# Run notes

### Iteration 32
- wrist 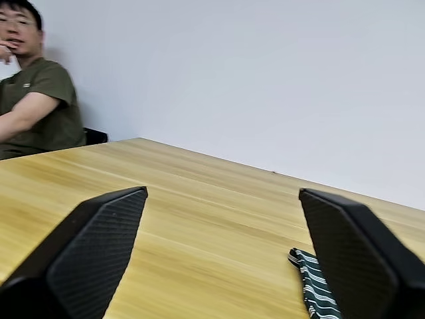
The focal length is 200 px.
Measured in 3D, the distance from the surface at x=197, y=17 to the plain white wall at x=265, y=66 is 31 centimetres.
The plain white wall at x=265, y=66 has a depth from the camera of 77 centimetres.

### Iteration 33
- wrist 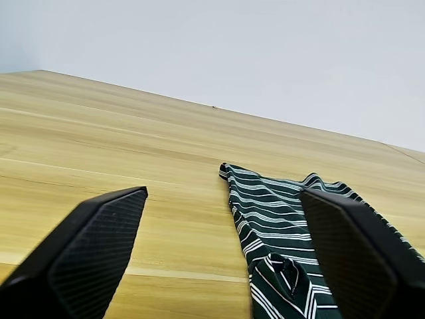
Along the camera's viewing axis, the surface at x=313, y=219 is 8 centimetres out.
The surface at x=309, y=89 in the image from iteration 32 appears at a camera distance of 77 centimetres.
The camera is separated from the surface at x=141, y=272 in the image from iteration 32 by 29 centimetres.
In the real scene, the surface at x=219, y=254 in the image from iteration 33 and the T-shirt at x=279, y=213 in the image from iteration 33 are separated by 13 centimetres, point to point.
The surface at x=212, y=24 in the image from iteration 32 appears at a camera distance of 75 centimetres.
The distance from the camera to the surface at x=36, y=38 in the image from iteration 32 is 78 centimetres.
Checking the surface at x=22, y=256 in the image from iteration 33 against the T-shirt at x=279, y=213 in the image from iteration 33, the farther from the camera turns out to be the T-shirt at x=279, y=213 in the image from iteration 33.
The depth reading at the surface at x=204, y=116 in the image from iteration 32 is 88 centimetres.
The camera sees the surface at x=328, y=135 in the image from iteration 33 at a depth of 84 centimetres.
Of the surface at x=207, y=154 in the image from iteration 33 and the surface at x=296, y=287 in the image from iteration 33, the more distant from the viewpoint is the surface at x=207, y=154 in the image from iteration 33.
